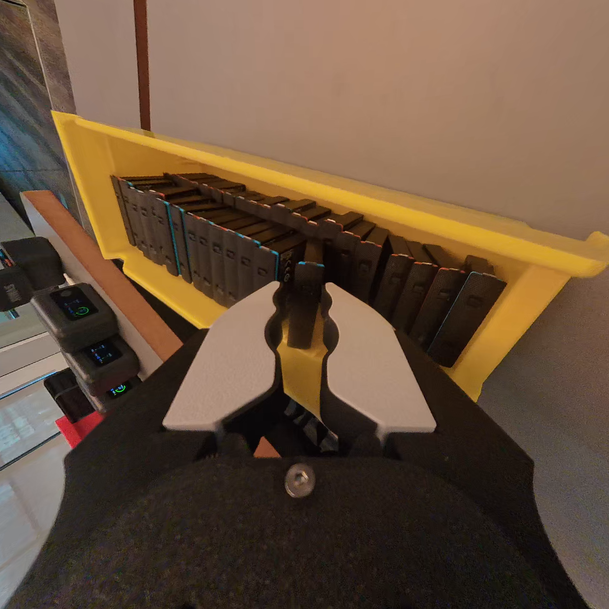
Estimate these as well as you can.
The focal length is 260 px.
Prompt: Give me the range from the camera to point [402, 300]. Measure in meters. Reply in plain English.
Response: The camera is 0.143 m from point [402, 300].

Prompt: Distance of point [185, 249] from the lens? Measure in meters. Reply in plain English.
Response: 0.181 m or so.

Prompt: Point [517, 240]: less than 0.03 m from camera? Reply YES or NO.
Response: NO

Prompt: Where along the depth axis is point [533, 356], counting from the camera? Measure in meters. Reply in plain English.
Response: About 0.153 m.

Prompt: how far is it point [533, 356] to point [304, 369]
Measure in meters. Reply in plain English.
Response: 0.137 m

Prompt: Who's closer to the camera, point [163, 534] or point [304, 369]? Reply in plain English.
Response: Point [163, 534], by the look of it.

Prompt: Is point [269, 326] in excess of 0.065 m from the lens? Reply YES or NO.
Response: YES

